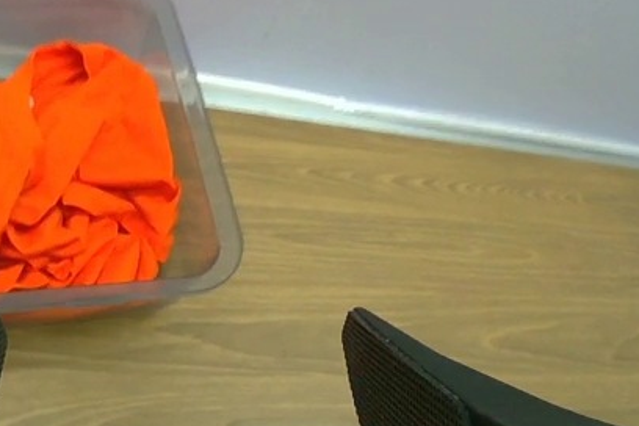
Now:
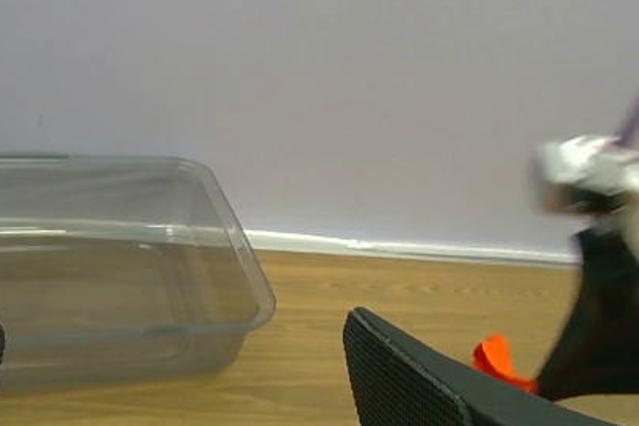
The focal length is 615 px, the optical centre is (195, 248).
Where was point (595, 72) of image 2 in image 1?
out of view
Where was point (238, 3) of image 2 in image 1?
out of view
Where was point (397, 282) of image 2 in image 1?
[385, 171]
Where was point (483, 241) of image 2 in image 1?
[490, 115]
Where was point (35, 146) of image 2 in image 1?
out of view
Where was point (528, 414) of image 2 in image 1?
on the gripper
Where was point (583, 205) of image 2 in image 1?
moved
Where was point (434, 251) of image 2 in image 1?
[433, 125]
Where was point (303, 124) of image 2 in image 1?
out of view
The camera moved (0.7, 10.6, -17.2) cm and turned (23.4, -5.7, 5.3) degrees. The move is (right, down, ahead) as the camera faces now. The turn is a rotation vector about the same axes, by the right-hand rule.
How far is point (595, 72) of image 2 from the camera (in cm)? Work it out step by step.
Same point in image 1: out of view, so can't triangulate
Estimated depth ≈ 71.1 cm
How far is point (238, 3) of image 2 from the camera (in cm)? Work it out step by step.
Same point in image 1: out of view, so can't triangulate
Estimated depth ≈ 64.0 cm
